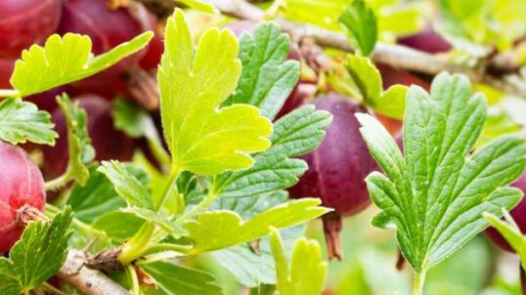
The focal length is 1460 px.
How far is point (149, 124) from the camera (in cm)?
31.2
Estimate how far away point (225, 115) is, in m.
0.231
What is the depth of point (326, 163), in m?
0.264
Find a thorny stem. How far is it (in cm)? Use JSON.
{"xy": [101, 285], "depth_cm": 24.5}
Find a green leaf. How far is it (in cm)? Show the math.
Pixel: (440, 173)
Endpoints: (422, 271), (459, 76)
Span in the image = sqrt((459 - 422)^2 + (271 - 76)^2) = 198 px
True span: about 3.3 cm
Depth = focal length * true span / span in the image = 1460 * 3.3 / 198 = 24.3 cm
